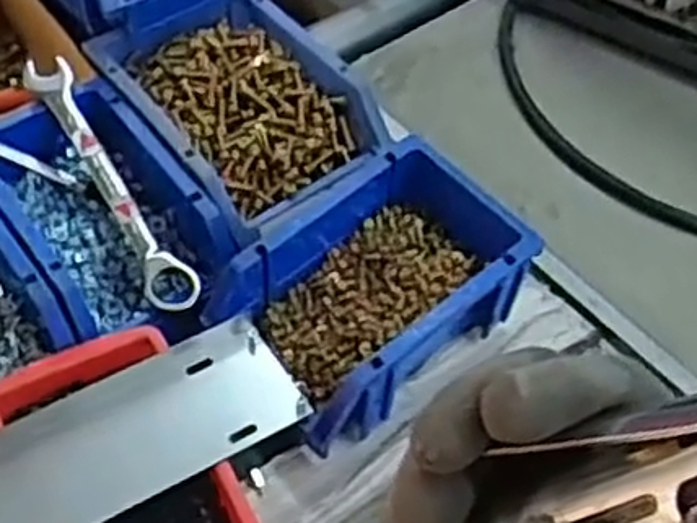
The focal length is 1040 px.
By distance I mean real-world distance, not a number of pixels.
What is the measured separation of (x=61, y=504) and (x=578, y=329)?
0.308m

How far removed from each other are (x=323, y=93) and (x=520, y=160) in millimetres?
162

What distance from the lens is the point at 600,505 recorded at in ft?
0.861

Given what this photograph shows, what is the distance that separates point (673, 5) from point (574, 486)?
602 millimetres

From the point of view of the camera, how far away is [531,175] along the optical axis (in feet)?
2.374

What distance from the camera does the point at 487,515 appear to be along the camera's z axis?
0.281 m

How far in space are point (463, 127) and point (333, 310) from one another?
0.772 ft

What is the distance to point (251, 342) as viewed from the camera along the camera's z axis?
0.537 metres

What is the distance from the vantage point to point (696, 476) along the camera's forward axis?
0.247 metres

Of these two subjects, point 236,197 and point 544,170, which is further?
point 544,170

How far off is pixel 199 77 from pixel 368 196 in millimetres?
133

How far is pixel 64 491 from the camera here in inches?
18.85

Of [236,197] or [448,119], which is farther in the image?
[448,119]

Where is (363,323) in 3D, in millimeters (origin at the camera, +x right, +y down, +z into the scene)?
(8, 34, 572)

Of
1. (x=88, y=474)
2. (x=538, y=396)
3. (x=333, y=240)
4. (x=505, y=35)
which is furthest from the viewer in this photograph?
(x=505, y=35)

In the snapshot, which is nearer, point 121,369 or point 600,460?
point 600,460

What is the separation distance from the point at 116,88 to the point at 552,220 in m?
0.296

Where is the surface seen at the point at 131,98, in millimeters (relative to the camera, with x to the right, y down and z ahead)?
(-131, -98, 624)

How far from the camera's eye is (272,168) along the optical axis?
0.619 m

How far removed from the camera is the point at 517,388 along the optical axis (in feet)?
0.872

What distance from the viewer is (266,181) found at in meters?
0.616

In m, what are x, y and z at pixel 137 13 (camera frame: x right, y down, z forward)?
(-0.133, -0.155, 0.649)

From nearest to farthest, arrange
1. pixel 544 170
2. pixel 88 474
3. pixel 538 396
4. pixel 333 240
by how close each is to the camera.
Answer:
pixel 538 396 → pixel 88 474 → pixel 333 240 → pixel 544 170
